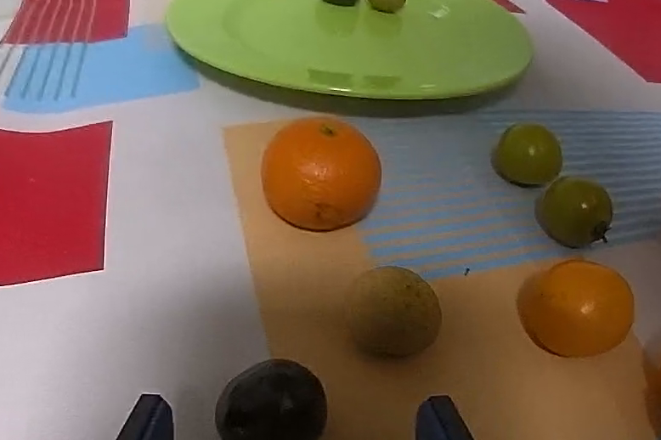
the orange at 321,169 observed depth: 0.166 m
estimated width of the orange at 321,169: 0.040 m
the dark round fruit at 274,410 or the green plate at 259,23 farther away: the green plate
